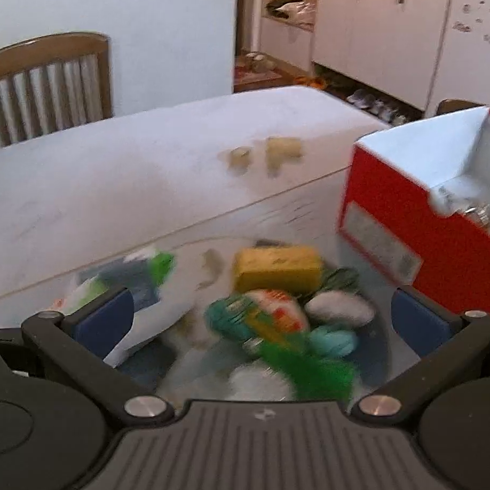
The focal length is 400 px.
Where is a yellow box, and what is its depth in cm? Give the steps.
Position in the image: (292, 267)
Opposite edges: (232, 269), (322, 269)
Size in the image = 322 − 232 = 90 px
Real size ≈ 7.7 cm
Distance = focal length × real size / size in the image = 400 × 7.7 / 90 = 34.2 cm
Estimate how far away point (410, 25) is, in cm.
204.9
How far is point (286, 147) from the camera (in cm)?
54.5
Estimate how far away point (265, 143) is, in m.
0.58
